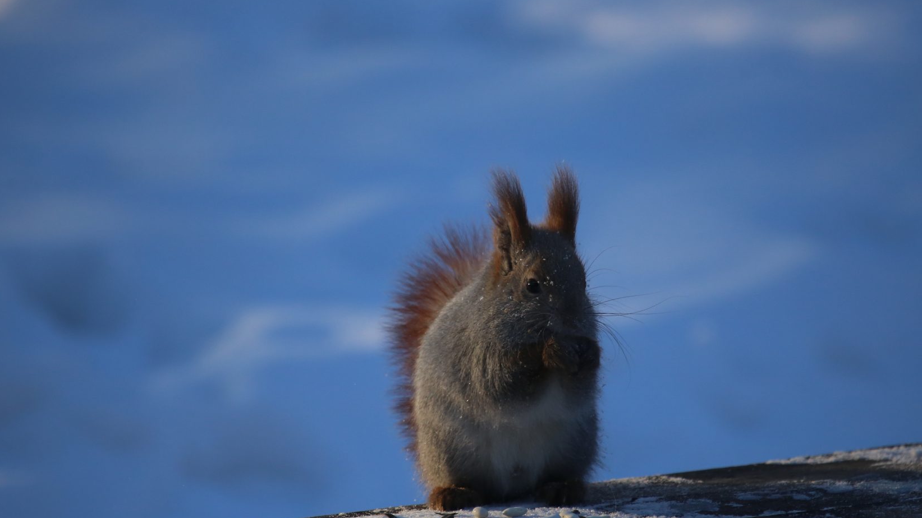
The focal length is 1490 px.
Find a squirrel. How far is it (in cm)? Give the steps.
Location: (502, 356)
Edge pixels: (492, 500), (512, 174)
Size in pixels = √((512 - 492)² + (500 - 174)²) = 327 px
True size ≈ 19.5 cm
Distance = focal length × true size / size in pixels = 1490 × 19.5 / 327 = 88.9 cm
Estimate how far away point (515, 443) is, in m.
0.878
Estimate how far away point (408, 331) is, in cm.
104.0
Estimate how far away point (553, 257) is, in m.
0.886
